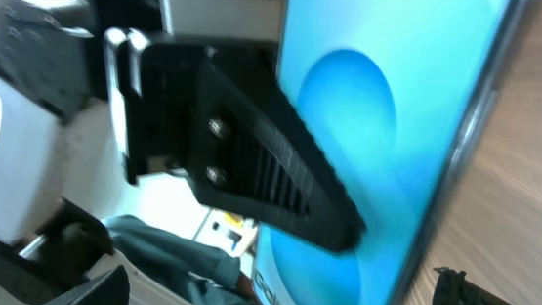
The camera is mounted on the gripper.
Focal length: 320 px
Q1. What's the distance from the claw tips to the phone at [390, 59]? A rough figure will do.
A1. Distance is 3 inches.

